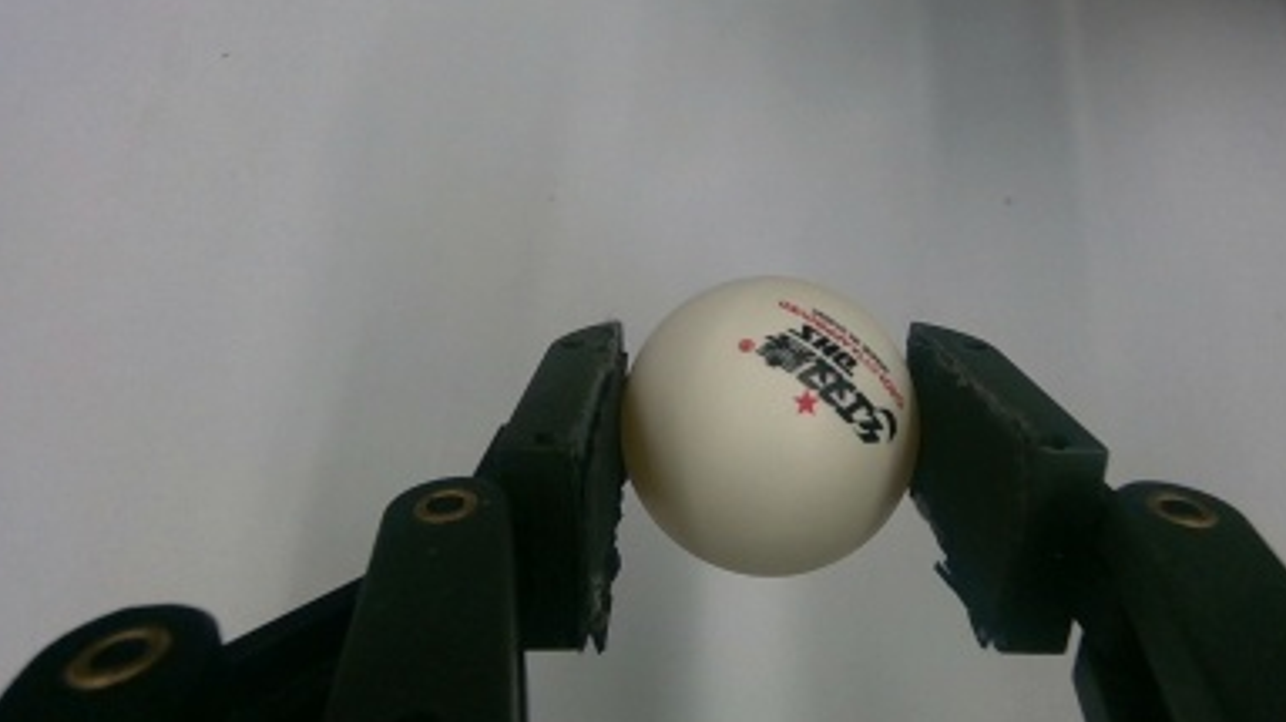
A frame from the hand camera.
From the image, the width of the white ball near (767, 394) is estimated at 1.3in.
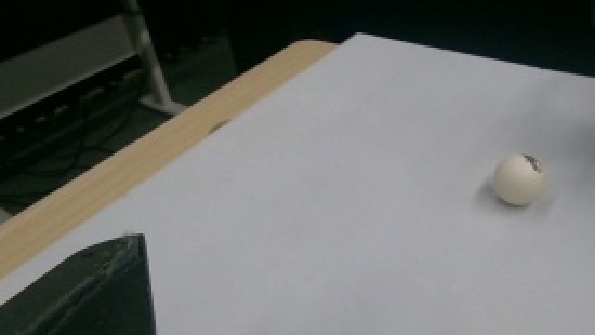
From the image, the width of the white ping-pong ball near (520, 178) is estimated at 1.5in.
